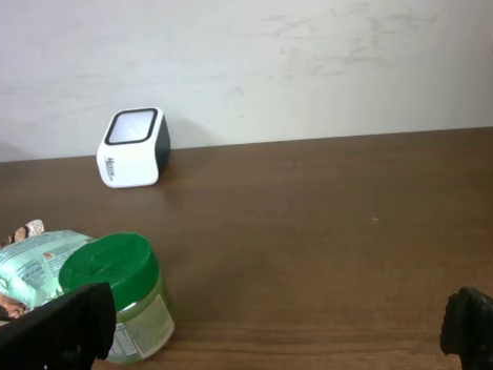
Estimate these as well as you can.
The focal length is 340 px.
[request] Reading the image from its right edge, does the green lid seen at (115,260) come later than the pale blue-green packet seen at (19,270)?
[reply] no
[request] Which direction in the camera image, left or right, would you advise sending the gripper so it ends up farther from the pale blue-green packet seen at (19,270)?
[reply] right
